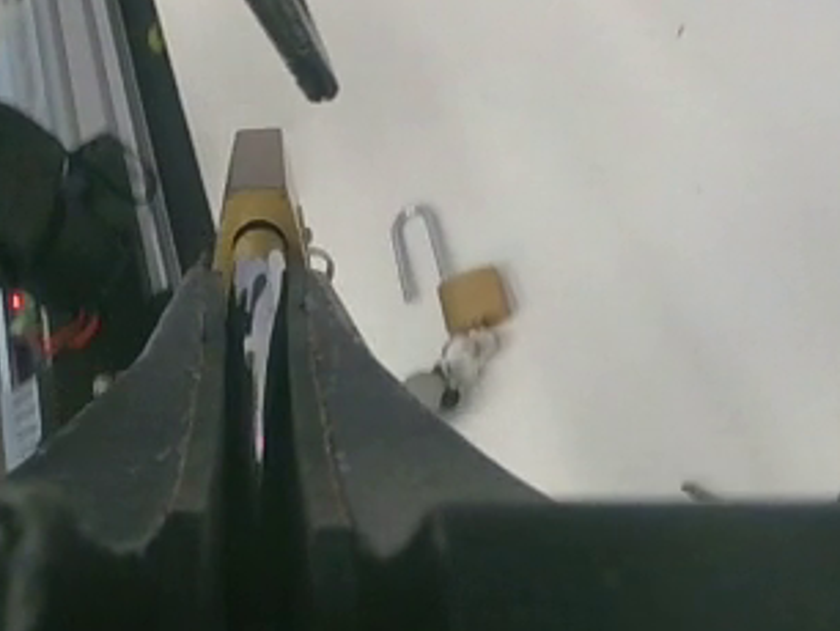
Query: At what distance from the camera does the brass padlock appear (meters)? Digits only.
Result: 0.499
